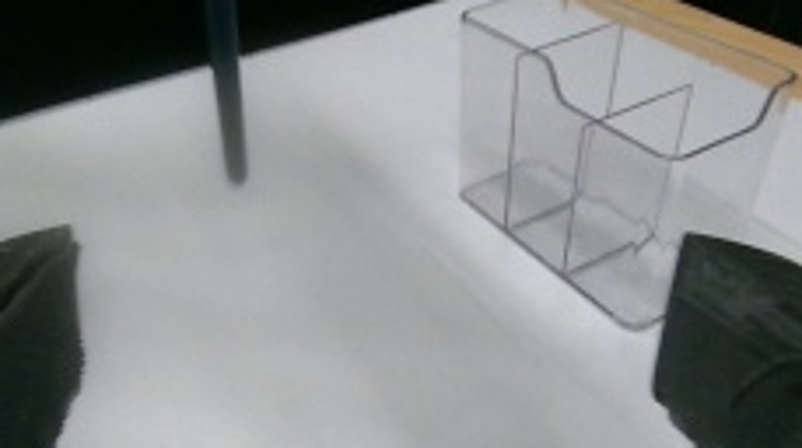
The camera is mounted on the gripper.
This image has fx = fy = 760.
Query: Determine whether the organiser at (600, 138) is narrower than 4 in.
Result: No
